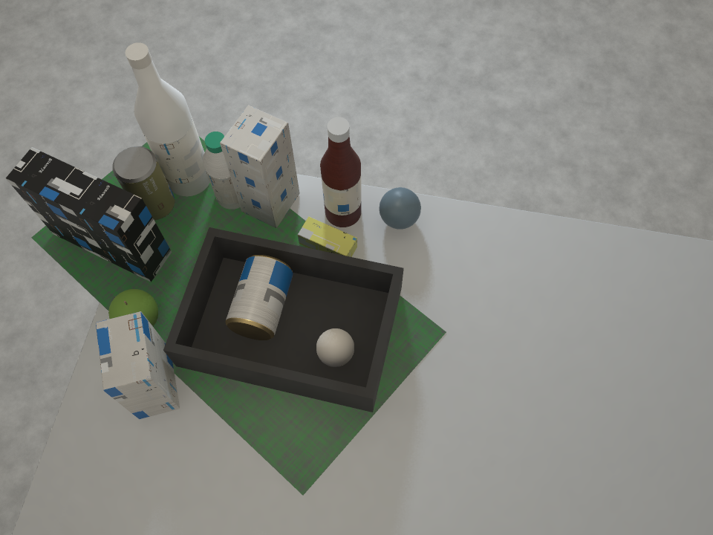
What's the range from the camera to the bottle at pixel (167,125)? Give it in mm. Format: JSON
=> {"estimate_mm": 1005}
Estimate the real-world distance between the can at pixel (259,297) and the bottle at pixel (167,125). Give it in mm. Format: JSON
=> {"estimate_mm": 278}
Please report the distance between the lens and the can at pixel (259,297). Give it in mm. Format: JSON
=> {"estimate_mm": 1010}
For the log: distance between the ball at pixel (335,347) and pixel (302,477)? Give it in mm. Format: JSON
=> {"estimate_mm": 185}
Would you say pixel (186,344) is behind pixel (598,158), depth-wise, from the camera's view? Format: JSON
=> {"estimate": false}
Distance to pixel (391,180) exceeds distance to the ball at pixel (335,347) by how much? Give it in mm. Format: JSON
=> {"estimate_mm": 1142}
Estimate depth: pixel (241,186). Give it in mm. Format: JSON
=> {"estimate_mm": 1075}
Distance from camera: which is greater, pixel (382,65) or pixel (302,477)? Format: JSON
=> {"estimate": "pixel (382,65)"}
